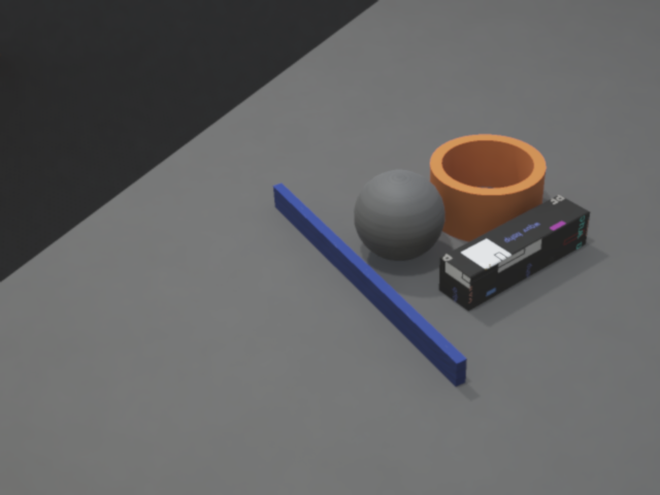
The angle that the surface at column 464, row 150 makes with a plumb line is 0°.
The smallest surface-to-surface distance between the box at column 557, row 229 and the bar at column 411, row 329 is 43 millimeters.
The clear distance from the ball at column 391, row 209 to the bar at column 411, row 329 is 11 millimeters.
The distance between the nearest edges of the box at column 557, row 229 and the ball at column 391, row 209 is 22 millimeters.
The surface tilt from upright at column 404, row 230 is 15°.
